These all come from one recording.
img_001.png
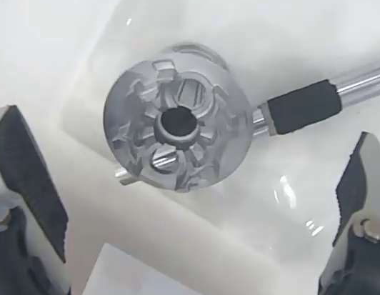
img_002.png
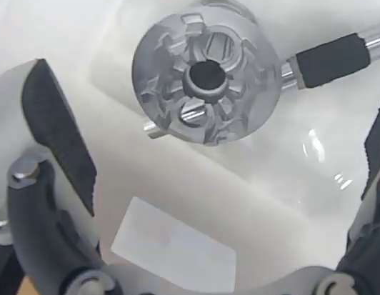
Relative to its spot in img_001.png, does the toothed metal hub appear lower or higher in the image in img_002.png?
higher
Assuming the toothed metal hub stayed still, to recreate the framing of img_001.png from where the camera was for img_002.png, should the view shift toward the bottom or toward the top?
toward the top
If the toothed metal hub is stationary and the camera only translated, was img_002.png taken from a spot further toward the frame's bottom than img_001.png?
yes
